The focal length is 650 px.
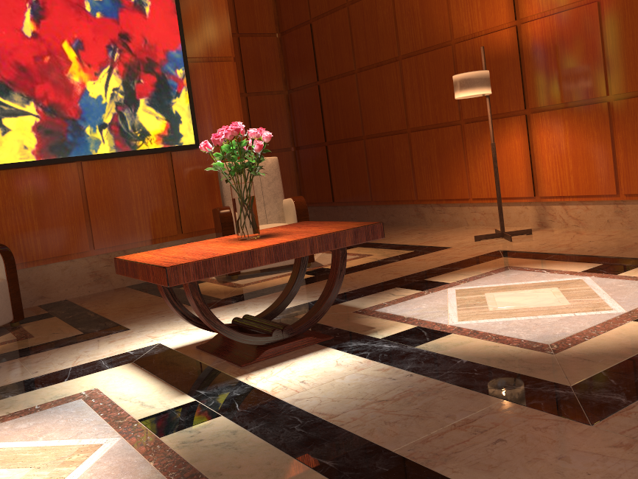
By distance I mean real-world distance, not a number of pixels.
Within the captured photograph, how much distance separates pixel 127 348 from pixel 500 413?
7.18 feet

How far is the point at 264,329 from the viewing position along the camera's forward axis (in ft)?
10.5

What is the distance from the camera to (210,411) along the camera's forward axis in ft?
8.23

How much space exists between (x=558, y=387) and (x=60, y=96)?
177 inches

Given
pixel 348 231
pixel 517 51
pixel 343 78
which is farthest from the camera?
pixel 343 78

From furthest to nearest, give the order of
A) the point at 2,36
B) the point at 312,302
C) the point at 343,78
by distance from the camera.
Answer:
the point at 343,78, the point at 2,36, the point at 312,302

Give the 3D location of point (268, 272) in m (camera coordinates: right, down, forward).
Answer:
(-0.43, 0.27, 5.51)

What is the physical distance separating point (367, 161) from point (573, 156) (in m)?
2.84

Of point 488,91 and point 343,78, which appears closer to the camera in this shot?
point 488,91

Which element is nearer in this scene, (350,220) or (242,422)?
(242,422)

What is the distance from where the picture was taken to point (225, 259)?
9.27 feet

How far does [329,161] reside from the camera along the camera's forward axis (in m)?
8.57

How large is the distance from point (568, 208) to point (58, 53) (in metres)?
4.53

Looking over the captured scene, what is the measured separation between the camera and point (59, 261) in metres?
5.39

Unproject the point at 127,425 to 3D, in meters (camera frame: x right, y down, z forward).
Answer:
(-0.71, 0.69, 2.47)

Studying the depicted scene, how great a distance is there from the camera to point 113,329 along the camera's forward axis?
13.5 feet

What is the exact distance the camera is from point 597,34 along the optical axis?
518 cm

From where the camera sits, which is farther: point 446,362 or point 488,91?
point 488,91

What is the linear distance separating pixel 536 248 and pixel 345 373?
279cm

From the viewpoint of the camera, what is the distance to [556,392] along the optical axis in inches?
89.7

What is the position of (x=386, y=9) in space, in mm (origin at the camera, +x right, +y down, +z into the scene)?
(749, -2547, 7127)

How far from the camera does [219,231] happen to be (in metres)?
5.39

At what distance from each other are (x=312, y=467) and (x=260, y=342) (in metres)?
1.19
